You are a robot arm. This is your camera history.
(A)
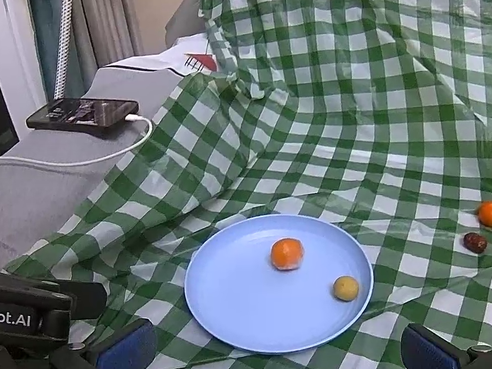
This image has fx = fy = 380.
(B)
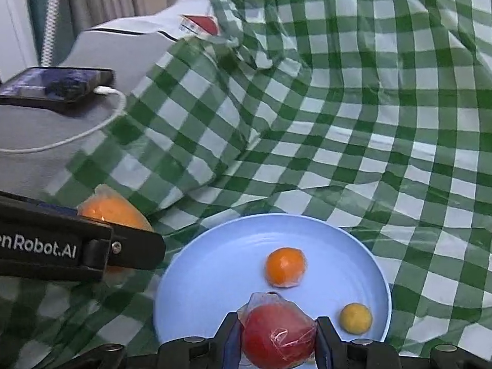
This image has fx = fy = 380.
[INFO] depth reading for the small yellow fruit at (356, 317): 11.6 inches
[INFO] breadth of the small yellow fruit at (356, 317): 1.1 inches
